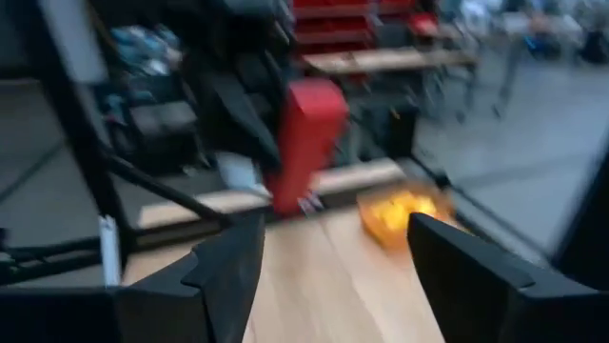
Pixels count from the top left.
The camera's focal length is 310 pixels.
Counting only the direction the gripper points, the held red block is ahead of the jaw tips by 68 millimeters.
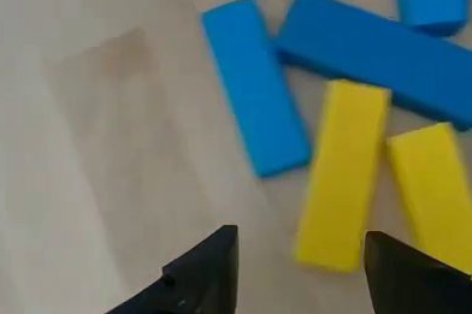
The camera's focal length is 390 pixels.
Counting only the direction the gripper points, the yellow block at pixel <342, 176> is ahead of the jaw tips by 48 millimeters.
